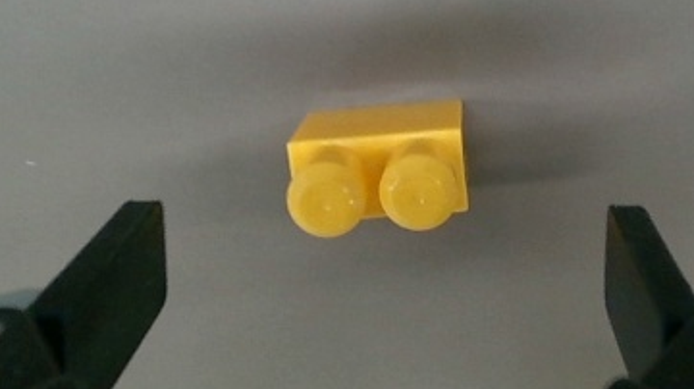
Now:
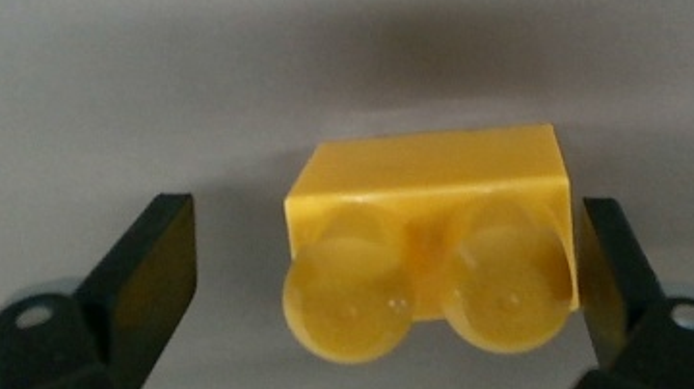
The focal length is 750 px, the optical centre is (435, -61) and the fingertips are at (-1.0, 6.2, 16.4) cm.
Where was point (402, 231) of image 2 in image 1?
[358, 161]
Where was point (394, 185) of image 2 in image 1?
[354, 135]
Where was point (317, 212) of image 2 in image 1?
[306, 150]
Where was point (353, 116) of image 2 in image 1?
[332, 94]
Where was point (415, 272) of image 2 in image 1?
[365, 184]
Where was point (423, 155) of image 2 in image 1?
[375, 118]
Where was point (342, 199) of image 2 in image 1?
[322, 143]
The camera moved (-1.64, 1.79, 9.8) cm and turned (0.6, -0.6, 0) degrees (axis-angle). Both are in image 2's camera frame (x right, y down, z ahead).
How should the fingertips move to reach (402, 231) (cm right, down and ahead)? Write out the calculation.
Match in image 1: (358, 161)
Lens distortion: small
With the camera's turn undone = (358, 161) rotated by (-0.6, 0.6, 0) degrees = (366, 169)
Disparity in y = 169 − 231 = -62 px
Pixels from centre = 169 − (-61) = 230 px
Depth = (focal length × move down − pixels from centre × move ahead) / disparity = (750 × 1.79 − 230 × 9.8) / (-62) = (1342.5 − 2254) / (-62) = -911.5 / (-62) = 14.7 cm
Right of the camera = (x − centre x) × depth / focal length = (402 − 435) × 14.7 / 750 = -0.6 cm
Down from the camera = (y − centre y) × depth / focal length = (231 − (-61)) × 14.7 / 750 = 5.7 cm
From the fingertips = (right, down, depth) − fingertips = (-0.6, 5.7, 14.7) − (-1.0, 6.2, 16.4) = (0.4, -0.5, -1.7) cm
Between the fingers? yes
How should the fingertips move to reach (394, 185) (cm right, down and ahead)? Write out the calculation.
Match in image 1: (354, 135)
Lens distortion: small
With the camera's turn undone = (354, 135) rotated by (-0.6, 0.6, 0) degrees = (362, 143)
Disparity in y = 143 − 185 = -42 px
Pixels from centre = 143 − (-61) = 204 px
Depth = (focal length × move down − pixels from centre × move ahead) / disparity = (750 × 1.79 − 204 × 9.8) / (-42) = (1342.5 − 1999.2) / (-42) = -656.7 / (-42) = 15.6 cm
Right of the camera = (x − centre x) × depth / focal length = (394 − 435) × 15.6 / 750 = -0.9 cm
Down from the camera = (y − centre y) × depth / focal length = (185 − (-61)) × 15.6 / 750 = 5.1 cm
From the fingertips = (right, down, depth) − fingertips = (-0.9, 5.1, 15.6) − (-1.0, 6.2, 16.4) = (0.1, -1.1, -0.8) cm
Between the fingers? maybe
